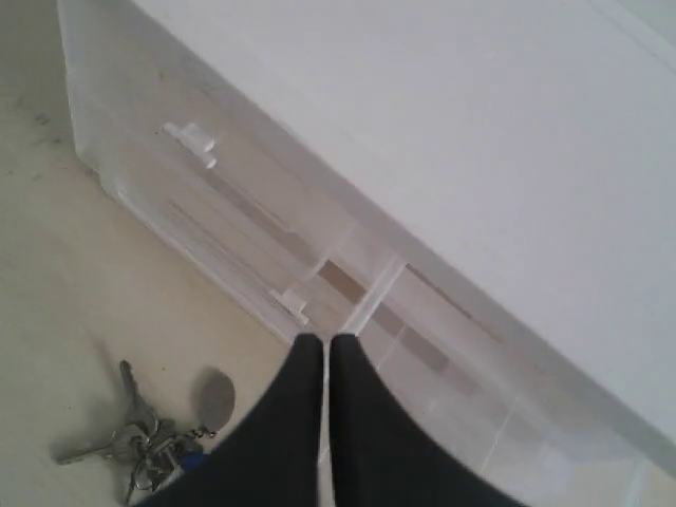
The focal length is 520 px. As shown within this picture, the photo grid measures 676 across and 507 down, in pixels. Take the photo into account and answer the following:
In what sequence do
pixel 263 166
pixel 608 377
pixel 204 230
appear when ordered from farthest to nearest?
pixel 204 230, pixel 263 166, pixel 608 377

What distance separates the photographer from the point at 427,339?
27.8 centimetres

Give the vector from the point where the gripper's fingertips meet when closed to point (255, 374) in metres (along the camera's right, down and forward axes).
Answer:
(-0.060, 0.075, 0.267)

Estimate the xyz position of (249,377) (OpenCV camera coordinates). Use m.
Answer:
(-0.064, 0.108, 0.385)

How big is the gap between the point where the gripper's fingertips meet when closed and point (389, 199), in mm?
96

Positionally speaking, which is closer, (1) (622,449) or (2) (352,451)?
(2) (352,451)

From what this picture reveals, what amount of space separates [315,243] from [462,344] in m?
0.092

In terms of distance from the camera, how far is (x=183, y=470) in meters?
0.344

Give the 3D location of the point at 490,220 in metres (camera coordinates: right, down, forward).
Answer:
(0.064, -0.004, 0.215)

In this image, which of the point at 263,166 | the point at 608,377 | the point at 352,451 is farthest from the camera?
the point at 263,166

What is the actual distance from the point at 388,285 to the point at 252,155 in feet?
0.297

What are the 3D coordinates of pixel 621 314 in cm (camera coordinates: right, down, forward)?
(11.6, 3.4, 21.3)

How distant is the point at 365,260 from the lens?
25.4 centimetres

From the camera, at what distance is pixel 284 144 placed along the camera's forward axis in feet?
0.684

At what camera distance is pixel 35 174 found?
1.333 feet

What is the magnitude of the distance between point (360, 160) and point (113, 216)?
27.5 cm

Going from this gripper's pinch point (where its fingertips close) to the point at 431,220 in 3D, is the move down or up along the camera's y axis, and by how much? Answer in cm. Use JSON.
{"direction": "up", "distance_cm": 3.6}

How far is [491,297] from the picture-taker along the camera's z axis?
0.199 metres

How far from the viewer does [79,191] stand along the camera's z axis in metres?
0.411

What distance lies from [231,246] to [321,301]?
2.72 inches

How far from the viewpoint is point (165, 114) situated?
0.260 m

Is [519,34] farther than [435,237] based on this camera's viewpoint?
Yes

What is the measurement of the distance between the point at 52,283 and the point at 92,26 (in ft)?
0.681

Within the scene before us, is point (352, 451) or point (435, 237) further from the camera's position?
point (435, 237)

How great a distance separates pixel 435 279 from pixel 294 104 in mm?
91

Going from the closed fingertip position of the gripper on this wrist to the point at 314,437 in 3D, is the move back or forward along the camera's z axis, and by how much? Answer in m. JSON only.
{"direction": "back", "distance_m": 0.043}

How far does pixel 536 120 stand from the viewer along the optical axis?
10.05 inches
